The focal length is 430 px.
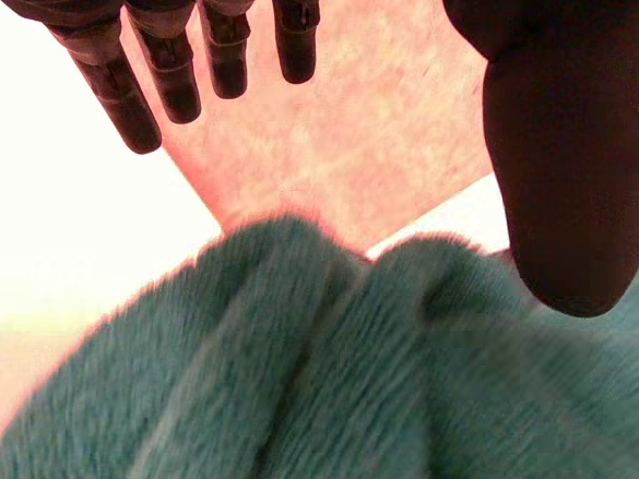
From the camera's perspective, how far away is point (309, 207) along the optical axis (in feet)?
1.80

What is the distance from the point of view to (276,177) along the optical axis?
0.54 meters

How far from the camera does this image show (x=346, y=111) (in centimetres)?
52.1

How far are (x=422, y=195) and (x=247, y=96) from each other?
9.82 inches

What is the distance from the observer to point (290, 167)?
53.5 cm

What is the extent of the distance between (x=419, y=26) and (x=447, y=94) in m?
0.08

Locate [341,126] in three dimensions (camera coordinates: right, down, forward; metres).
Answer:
(0.026, -0.138, 0.525)

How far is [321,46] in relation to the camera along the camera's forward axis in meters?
0.50

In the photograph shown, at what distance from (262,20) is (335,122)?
0.14 meters

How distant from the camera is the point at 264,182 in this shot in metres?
0.54

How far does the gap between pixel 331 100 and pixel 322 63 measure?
0.141 ft

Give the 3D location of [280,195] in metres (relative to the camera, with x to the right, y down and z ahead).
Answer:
(-0.050, -0.055, 0.544)

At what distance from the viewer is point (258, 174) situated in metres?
0.54

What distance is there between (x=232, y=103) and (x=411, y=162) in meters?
0.23

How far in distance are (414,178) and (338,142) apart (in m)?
0.11

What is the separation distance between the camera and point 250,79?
19.86 inches

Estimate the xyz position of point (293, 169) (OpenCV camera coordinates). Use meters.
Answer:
(-0.033, -0.087, 0.536)

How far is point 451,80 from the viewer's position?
0.52 m
